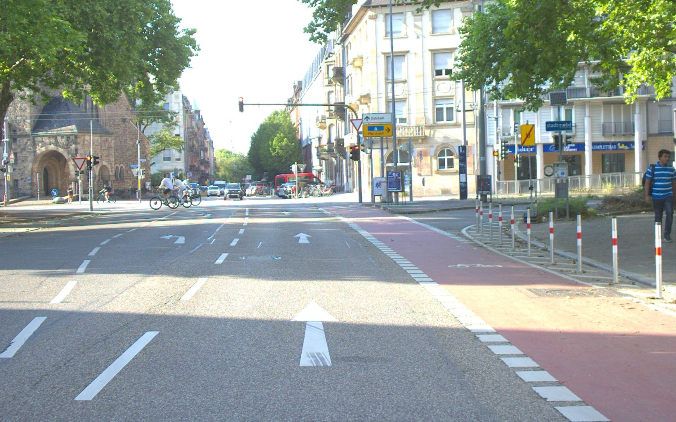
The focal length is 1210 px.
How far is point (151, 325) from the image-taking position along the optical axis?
12.0m

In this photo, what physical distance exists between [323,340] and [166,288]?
17.8 feet

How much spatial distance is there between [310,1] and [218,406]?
69.3 feet

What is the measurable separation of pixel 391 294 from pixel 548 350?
4971 mm

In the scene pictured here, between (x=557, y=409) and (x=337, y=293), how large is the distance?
7761 millimetres

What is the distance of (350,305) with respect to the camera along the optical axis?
45.9ft

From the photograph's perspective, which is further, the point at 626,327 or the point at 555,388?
the point at 626,327

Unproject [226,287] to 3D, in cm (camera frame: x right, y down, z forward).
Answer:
(-145, 107, 1611)

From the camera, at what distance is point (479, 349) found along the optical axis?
10.5 m

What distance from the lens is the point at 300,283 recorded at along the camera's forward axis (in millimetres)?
16810

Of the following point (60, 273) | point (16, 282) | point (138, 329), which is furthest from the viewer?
point (60, 273)

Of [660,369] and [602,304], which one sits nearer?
[660,369]

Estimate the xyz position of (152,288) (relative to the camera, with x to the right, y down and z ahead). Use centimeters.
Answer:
(-243, 107, 1598)

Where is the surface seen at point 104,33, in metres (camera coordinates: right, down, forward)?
(-10.35, -7.70, 53.85)

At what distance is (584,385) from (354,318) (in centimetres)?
446

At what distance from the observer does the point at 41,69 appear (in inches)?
2734

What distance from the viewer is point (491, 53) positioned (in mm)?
49164

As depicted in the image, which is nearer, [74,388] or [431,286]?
[74,388]

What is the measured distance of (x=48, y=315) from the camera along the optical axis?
511 inches

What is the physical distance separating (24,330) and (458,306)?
4955 millimetres

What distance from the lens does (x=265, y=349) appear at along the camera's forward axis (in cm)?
1039

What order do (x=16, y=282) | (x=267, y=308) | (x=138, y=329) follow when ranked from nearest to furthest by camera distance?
(x=138, y=329) → (x=267, y=308) → (x=16, y=282)

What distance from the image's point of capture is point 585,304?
14042 millimetres
